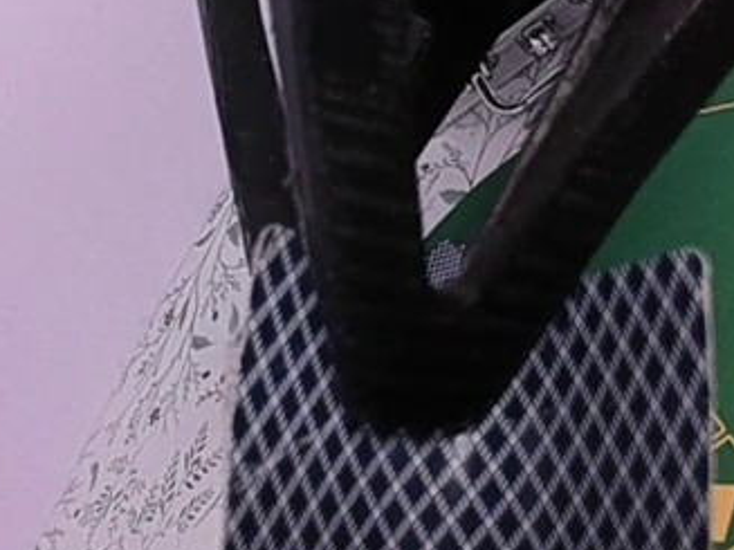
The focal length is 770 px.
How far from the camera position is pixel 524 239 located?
2.96 inches

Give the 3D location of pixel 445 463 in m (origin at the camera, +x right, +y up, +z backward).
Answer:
(0.007, -0.018, -0.070)

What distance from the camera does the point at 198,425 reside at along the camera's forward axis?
545mm

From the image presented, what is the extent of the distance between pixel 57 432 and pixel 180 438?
15.8 cm

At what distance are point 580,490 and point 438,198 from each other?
0.422 m

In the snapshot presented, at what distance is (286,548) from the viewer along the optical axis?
6.7 centimetres

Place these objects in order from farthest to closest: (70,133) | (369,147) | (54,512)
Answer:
(54,512) → (70,133) → (369,147)

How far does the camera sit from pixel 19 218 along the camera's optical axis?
0.579 meters

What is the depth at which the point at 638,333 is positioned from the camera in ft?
0.224

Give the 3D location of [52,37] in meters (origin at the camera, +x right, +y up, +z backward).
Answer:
(-0.256, 0.183, -0.561)

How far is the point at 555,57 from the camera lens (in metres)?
0.466

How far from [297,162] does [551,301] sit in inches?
1.17

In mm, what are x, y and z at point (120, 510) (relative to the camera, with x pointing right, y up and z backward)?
(-196, -187, -568)

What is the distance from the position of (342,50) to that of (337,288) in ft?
0.072

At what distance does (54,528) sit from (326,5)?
678 mm

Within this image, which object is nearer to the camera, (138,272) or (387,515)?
(387,515)

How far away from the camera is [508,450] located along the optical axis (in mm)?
69

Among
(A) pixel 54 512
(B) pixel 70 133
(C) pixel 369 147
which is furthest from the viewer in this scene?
(A) pixel 54 512

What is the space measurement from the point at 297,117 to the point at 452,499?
37 mm

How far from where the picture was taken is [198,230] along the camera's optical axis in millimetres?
679

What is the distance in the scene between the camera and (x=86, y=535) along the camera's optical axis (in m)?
0.584

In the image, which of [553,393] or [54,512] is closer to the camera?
[553,393]

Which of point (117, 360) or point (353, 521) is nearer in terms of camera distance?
point (353, 521)
